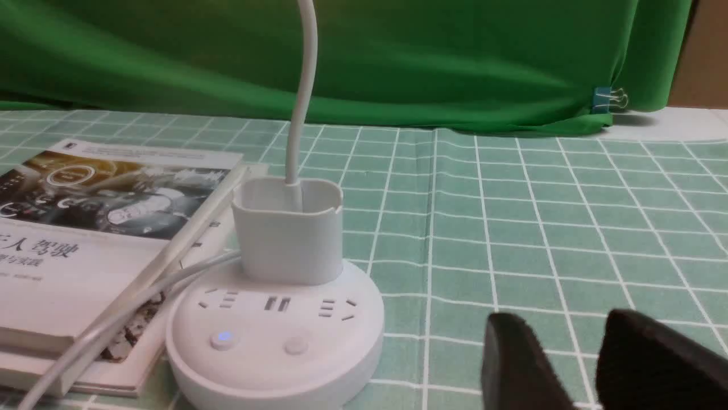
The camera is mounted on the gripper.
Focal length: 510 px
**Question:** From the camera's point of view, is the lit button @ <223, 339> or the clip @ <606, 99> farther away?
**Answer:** clip

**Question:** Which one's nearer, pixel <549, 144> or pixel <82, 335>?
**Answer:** pixel <82, 335>

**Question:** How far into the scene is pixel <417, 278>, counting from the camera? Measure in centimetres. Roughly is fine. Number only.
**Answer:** 40

